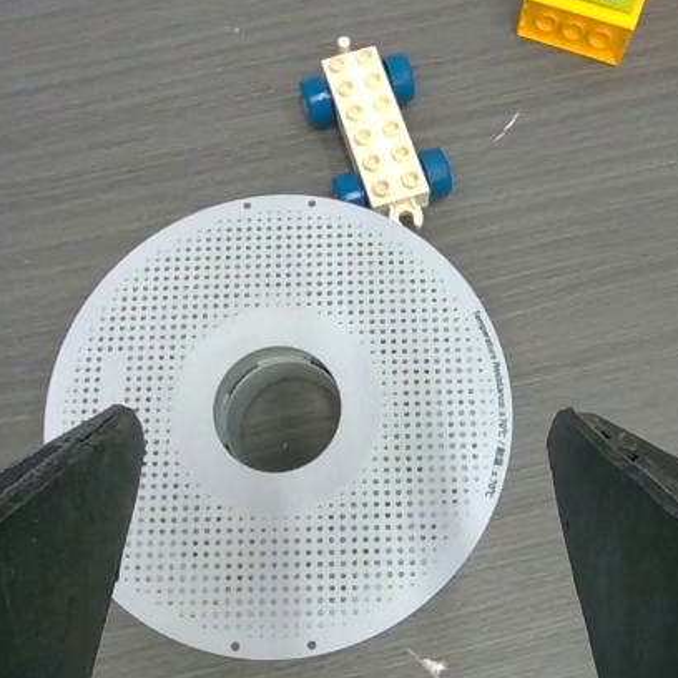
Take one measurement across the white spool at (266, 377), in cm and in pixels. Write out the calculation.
True size ~ 19.7 cm
Edge pixels: (196, 213), (376, 633)
Apparent size = sqrt((376 - 196)**2 + (633 - 213)**2) = 457 px
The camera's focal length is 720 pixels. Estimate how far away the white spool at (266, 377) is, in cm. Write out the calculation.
Distance from the camera = focal length * true size / apparent size = 720 * 19.7 / 457 = 31.0 cm
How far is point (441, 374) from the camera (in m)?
0.31
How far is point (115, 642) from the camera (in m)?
0.34
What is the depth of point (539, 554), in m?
0.35
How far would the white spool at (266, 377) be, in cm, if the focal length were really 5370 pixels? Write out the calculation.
Distance from the camera = focal length * true size / apparent size = 5370 * 19.7 / 457 = 231.5 cm
